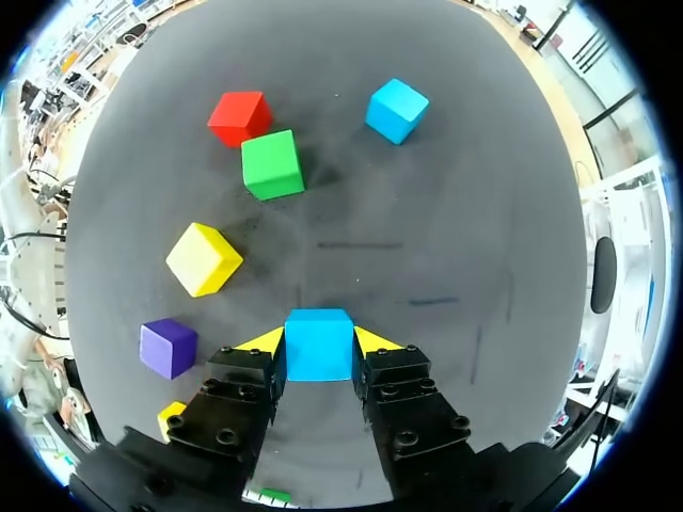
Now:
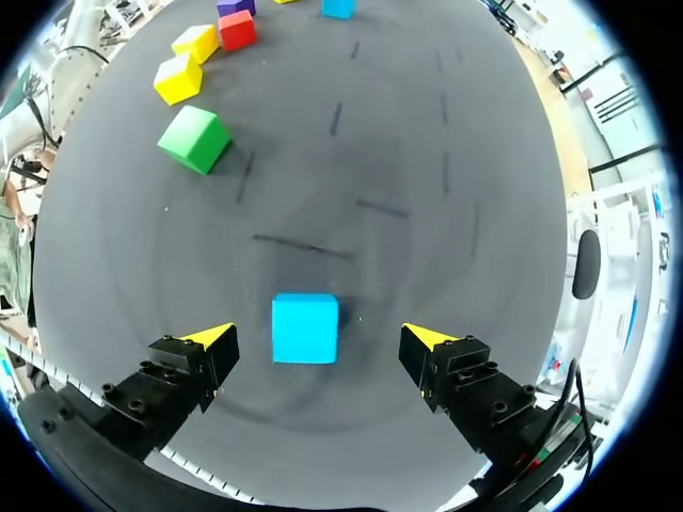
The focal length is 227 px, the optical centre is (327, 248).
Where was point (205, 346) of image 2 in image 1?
on the gripper
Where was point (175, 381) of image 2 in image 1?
on the gripper
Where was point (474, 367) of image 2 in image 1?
on the gripper
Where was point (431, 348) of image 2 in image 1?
on the gripper
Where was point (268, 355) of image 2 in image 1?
out of view
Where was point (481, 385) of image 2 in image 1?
on the gripper
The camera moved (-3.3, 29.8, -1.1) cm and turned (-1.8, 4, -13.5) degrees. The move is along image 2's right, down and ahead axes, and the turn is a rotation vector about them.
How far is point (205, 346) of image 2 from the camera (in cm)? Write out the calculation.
Same point in image 1: it moves with the camera, so can't triangulate
Estimated depth ≈ 7.1 cm
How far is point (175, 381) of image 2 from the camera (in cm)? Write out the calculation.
Same point in image 1: it moves with the camera, so can't triangulate
Estimated depth ≈ 4.9 cm
